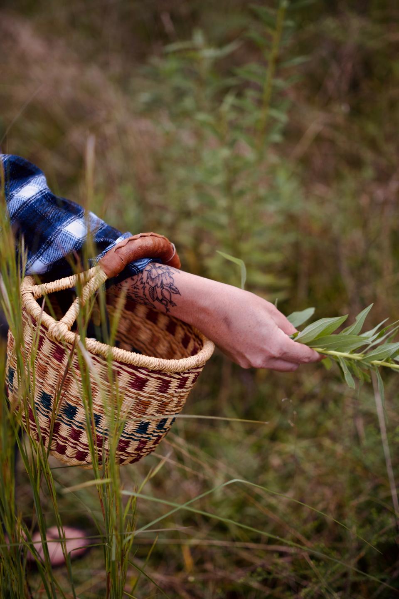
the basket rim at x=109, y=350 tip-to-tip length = 0.234 m
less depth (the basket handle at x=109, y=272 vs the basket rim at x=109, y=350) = the basket rim
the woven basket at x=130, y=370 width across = 0.238 m
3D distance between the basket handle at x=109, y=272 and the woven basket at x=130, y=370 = 0.142 m
